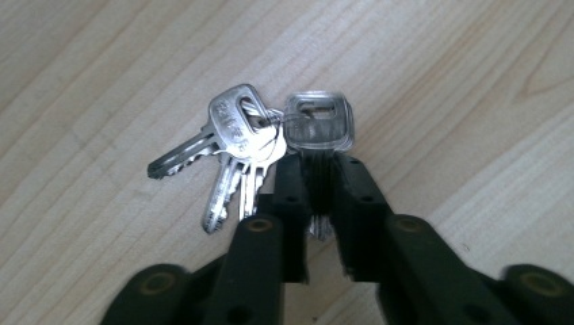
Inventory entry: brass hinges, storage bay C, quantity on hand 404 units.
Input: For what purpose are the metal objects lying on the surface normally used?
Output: Opening and closing locks
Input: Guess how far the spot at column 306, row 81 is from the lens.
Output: 10.9 centimeters
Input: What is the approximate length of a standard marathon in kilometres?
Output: A standard marathon is approximately 42.2 kilometres long.
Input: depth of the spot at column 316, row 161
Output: 9.2 centimeters
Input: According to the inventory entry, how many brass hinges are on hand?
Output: There are 404 units of brass hinges on hand.
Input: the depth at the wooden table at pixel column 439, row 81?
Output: 10.8 centimeters
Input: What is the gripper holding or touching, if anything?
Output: A metal key
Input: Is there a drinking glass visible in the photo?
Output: No, there is no drinking glass visible in the photo.
